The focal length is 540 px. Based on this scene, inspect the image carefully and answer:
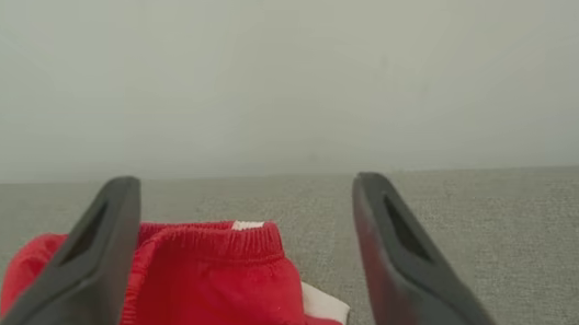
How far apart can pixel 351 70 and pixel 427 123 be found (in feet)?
0.269

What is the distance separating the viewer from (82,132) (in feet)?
1.942

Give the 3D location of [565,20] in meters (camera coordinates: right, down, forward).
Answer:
(0.209, -0.108, 0.416)

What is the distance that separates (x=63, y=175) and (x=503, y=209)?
509 millimetres

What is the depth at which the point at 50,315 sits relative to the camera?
0.241 ft

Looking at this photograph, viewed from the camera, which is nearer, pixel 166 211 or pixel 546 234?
pixel 546 234

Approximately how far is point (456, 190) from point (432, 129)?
160mm

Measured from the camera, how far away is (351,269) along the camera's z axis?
0.280 metres

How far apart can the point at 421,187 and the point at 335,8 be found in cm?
18.8

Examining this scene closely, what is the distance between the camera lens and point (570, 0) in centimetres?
40.9

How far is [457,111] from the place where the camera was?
1.547ft

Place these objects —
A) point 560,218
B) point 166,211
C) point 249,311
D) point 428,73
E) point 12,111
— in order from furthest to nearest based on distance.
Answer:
point 12,111 → point 428,73 → point 166,211 → point 560,218 → point 249,311

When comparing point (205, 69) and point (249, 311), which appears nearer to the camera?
point (249, 311)

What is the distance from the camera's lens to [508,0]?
0.420m

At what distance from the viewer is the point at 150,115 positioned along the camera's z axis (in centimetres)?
55.9

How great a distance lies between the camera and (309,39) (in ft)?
1.561

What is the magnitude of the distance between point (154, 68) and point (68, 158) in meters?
0.174

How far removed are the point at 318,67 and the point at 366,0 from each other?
72 mm

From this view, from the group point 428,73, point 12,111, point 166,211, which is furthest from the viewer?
point 12,111

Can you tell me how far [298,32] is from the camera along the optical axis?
47.6cm

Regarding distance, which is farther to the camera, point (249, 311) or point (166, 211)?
point (166, 211)

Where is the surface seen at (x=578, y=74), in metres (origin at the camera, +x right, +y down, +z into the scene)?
(0.227, -0.069, 0.431)

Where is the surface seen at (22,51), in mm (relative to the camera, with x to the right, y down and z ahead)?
(-287, -119, 564)
